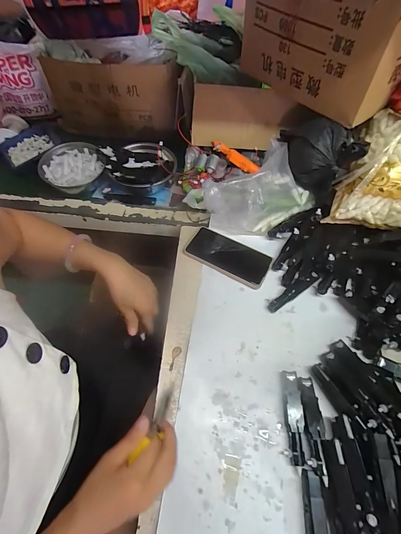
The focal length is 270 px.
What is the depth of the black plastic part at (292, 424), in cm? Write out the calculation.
Edge pixels: (289, 372), (298, 466)
True span: about 13.7 cm
Apparent span = sqrt((298 - 289)^2 + (466 - 372)^2) = 94 px
Depth = focal length * true span / apparent span = 270 * 13.7 / 94 = 39.4 cm
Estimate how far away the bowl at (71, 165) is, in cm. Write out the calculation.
Edge pixels: (37, 168), (104, 168)
True span: about 15.7 cm
Apparent span = 104 - 37 = 67 px
Depth = focal length * true span / apparent span = 270 * 15.7 / 67 = 63.3 cm
